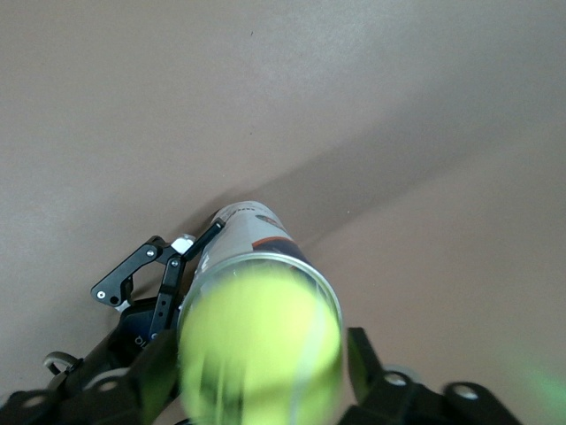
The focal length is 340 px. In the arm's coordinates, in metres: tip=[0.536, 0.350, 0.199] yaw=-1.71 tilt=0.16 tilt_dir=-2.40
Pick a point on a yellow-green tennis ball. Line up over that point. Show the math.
Yellow-green tennis ball: at (260, 353)
Spot straight below the gripper: (262, 338)
Error right in the image ~ -0.002 m
Error up in the image ~ 0.016 m, ignoring height (the point only appears below the landing spot because of the viewpoint)
Image right, in the arm's axes = (cos(yaw), sin(yaw)) = (cos(-1.71), sin(-1.71)) = (-0.139, -0.990)
Image up, in the arm's axes = (-sin(yaw), cos(yaw)) = (0.990, -0.139)
Move = error right * image right + error up * image up = -0.002 * (-0.139, -0.990) + 0.016 * (0.990, -0.139) = (0.016, 0.000) m
Target = tip + move = (0.536, 0.350) + (0.016, 0.000) = (0.552, 0.350) m
Distance to move = sqrt(0.016**2 + 0.000**2) = 0.016 m
Already lined up (within 0.02 m)? 0.016 < 0.02, so yes
